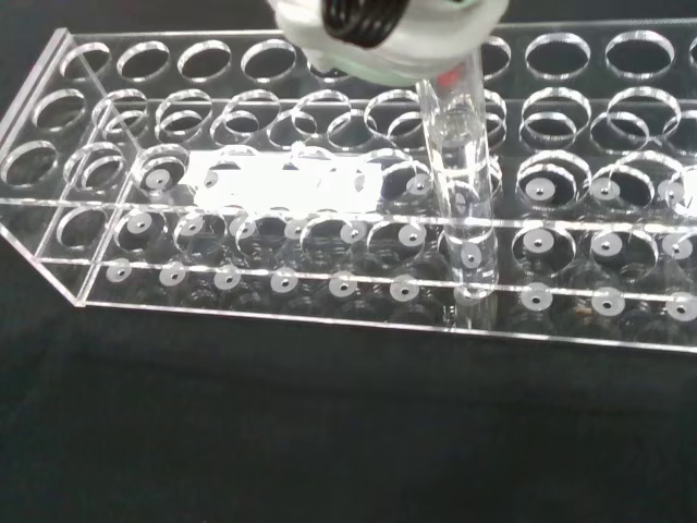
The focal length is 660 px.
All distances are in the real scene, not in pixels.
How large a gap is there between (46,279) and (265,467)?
130 millimetres

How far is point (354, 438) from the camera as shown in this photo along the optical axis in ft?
0.731

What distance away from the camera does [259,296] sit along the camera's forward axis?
10.16 inches

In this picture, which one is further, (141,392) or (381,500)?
(141,392)

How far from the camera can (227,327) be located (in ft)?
0.832

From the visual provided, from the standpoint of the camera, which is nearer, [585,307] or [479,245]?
[479,245]

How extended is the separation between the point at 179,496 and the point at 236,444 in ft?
0.080

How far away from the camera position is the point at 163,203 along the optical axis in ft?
0.772

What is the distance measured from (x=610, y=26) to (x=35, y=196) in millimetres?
190

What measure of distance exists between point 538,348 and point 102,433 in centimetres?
15.6

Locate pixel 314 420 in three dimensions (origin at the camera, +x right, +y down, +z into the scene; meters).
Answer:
(-0.013, 0.054, 0.228)

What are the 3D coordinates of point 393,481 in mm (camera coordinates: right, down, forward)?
(13, 70, 214)

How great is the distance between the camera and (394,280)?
0.227 metres

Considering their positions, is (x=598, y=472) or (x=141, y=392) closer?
(x=598, y=472)

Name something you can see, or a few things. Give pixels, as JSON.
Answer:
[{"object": "clear tube", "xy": [462, 195]}]

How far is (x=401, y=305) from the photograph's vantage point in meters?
0.247

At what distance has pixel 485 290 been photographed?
0.746 ft

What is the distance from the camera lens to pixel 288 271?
0.249 m
